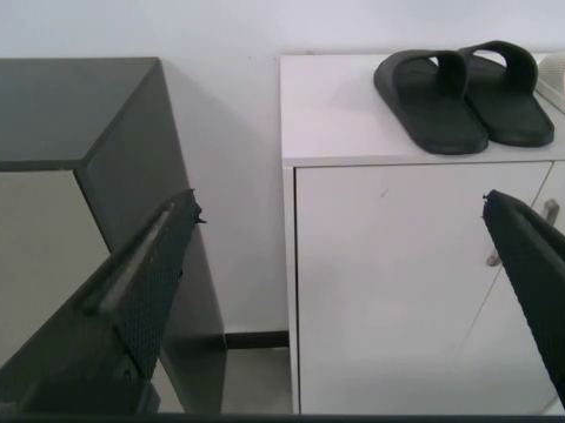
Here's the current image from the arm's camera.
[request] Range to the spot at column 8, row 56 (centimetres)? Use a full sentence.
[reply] The spot at column 8, row 56 lies at roughly 48.2 cm from the camera.
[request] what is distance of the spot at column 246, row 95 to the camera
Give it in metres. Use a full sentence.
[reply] The range from the camera to the spot at column 246, row 95 is 0.521 m.
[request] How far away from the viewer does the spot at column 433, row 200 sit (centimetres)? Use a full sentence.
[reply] In this image, the depth of the spot at column 433, row 200 is roughly 32.6 cm.
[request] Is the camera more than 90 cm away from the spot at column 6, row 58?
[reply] no
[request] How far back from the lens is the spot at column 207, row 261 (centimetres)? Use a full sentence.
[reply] From the lens, the spot at column 207, row 261 is about 71.8 cm away.
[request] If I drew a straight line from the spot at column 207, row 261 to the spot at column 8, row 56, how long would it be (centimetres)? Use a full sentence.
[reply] The straight-line distance between the spot at column 207, row 261 and the spot at column 8, row 56 is 40.6 cm.
